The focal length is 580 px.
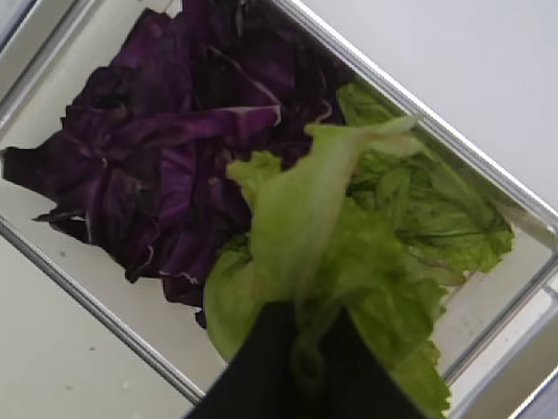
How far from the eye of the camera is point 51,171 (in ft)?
0.83

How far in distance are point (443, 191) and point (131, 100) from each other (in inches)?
5.10

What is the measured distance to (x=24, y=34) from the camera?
0.25 metres

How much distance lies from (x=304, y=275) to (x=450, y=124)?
0.15 m

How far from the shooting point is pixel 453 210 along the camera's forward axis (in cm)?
22.9

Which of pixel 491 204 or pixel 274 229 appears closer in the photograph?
pixel 274 229

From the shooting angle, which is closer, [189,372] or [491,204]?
[491,204]

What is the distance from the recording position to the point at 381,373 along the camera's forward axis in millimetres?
89

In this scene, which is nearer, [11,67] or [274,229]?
[274,229]

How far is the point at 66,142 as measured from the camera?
252 millimetres

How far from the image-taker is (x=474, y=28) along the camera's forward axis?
0.779 ft

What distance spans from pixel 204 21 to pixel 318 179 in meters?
0.14

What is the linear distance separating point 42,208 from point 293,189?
19.5 centimetres

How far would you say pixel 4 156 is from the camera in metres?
0.24

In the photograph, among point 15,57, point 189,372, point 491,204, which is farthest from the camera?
point 189,372

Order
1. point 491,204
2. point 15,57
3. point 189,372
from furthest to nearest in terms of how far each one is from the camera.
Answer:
point 189,372 > point 15,57 > point 491,204

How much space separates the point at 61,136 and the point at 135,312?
0.09 metres

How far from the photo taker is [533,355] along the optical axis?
236mm

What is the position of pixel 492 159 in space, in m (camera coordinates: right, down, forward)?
(0.090, -0.021, 0.242)

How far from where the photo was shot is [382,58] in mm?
244

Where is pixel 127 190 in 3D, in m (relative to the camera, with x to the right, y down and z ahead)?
(-0.063, -0.008, 0.249)

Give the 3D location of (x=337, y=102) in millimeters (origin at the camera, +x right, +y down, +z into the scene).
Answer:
(23, -43, 231)
